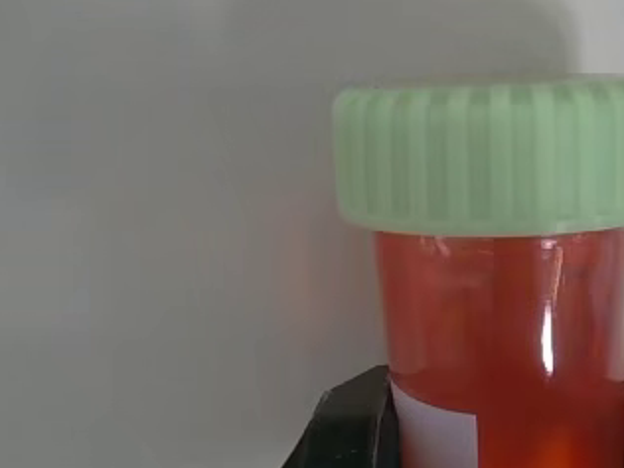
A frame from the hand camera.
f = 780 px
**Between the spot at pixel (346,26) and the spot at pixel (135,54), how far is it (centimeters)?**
About 2.4 centimetres.

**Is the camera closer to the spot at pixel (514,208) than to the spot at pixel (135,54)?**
Yes.

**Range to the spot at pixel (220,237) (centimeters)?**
About 9.9 centimetres.

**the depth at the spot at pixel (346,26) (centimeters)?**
About 9.3 centimetres.

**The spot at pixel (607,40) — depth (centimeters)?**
About 9.0 centimetres.

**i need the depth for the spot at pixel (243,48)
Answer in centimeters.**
About 9.5 centimetres.

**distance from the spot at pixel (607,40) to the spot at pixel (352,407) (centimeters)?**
About 5.2 centimetres.

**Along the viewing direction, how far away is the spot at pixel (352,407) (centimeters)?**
About 7.9 centimetres.

